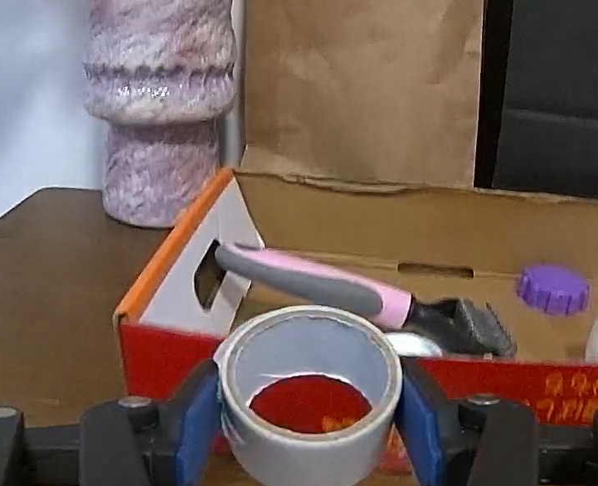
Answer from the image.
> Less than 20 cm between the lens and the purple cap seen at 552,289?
no
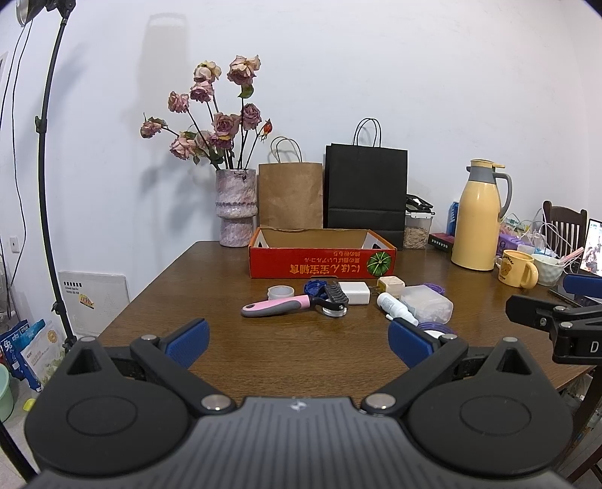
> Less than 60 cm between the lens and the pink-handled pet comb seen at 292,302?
yes
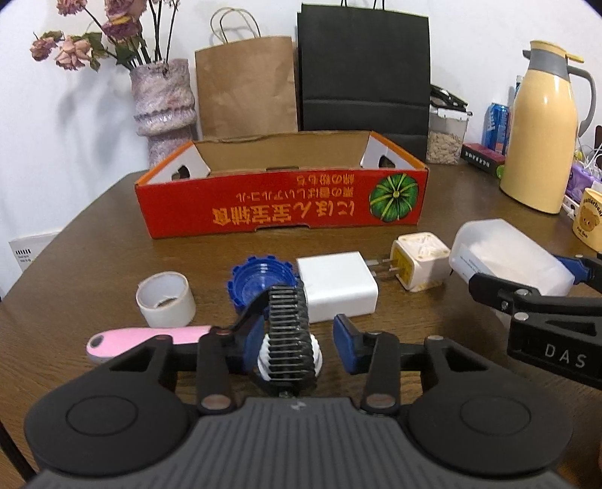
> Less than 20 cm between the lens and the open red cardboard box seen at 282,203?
no
